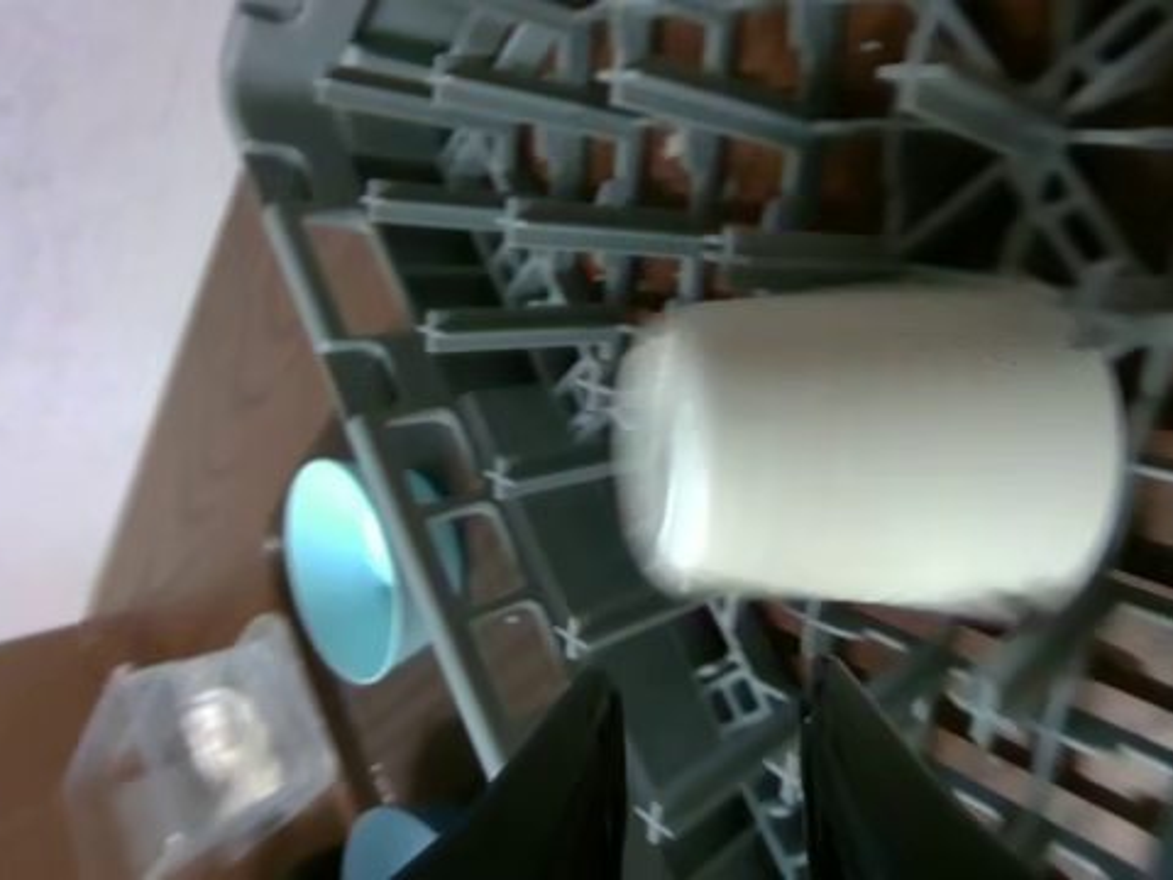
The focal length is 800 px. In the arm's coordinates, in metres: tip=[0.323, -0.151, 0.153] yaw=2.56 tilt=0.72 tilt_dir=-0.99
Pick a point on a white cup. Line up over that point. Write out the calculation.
White cup: at (876, 441)
Spot straight below the gripper: (954, 563)
Error right in the picture: about -0.011 m
Error up in the picture: about 0.025 m
Picture right, in the arm's axes = (cos(yaw), sin(yaw)) = (cos(2.56), sin(2.56)) = (-0.836, 0.549)
Picture up, in the arm's axes = (-sin(yaw), cos(yaw)) = (-0.549, -0.836)
Move = error right * picture right + error up * picture up = -0.011 * (-0.836, 0.549) + 0.025 * (-0.549, -0.836) = (-0.005, -0.027) m
New position = tip + move = (0.323, -0.151) + (-0.005, -0.027) = (0.318, -0.178) m
Length of the move = sqrt((-0.005)^2 + (-0.027)^2) = 0.027 m
Lined up before moving (within 0.02 m)? 0.027 >= 0.02, so no
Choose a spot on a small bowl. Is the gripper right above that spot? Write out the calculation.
Small bowl: at (340, 575)
Spot straight below the gripper: (954, 563)
Error right in the picture: about -0.387 m
Error up in the picture: about -0.106 m
Picture right, in the arm's axes = (cos(yaw), sin(yaw)) = (cos(2.56), sin(2.56)) = (-0.836, 0.549)
Picture up, in the arm's axes = (-sin(yaw), cos(yaw)) = (-0.549, -0.836)
Move = error right * picture right + error up * picture up = -0.387 * (-0.836, 0.549) + (-0.106) * (-0.549, -0.836) = (0.382, -0.124) m
New position = tip + move = (0.323, -0.151) + (0.382, -0.124) = (0.705, -0.275) m
Length of the move = sqrt(0.382^2 + (-0.124)^2) = 0.402 m
Lined up (within 0.02 m)? 0.402 >= 0.02, so no
